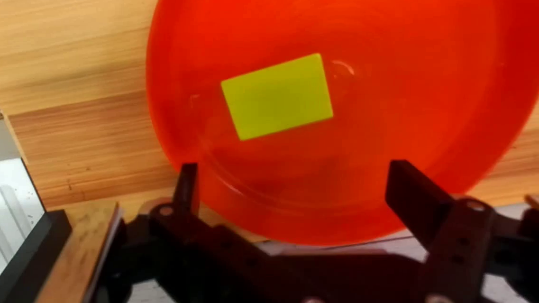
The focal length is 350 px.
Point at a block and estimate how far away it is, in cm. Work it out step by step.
Location: (278, 96)
Edges: (229, 111), (327, 84)
Apparent size = sqrt((327 - 229)^2 + (111 - 84)^2) = 102 px
Physical size ≈ 4.2 cm
Depth = focal length * physical size / apparent size = 350 * 4.2 / 102 = 14.4 cm
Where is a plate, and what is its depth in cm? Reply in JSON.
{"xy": [397, 84], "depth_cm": 18.3}
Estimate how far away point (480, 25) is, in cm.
17.0
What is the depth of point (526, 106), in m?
0.168
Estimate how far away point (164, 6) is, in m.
0.152
